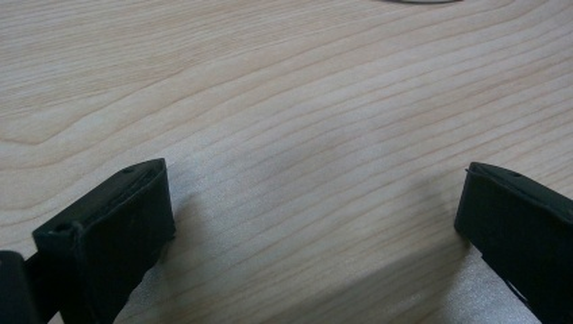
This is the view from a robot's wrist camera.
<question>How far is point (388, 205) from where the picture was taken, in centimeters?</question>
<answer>That's 10.7 centimeters.</answer>
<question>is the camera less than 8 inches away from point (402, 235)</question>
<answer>Yes.</answer>
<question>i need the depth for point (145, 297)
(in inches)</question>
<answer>The depth is 3.7 inches.</answer>
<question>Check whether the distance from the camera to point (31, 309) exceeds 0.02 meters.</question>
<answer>Yes.</answer>
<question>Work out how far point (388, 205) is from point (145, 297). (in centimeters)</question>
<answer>Roughly 8.8 centimeters.</answer>
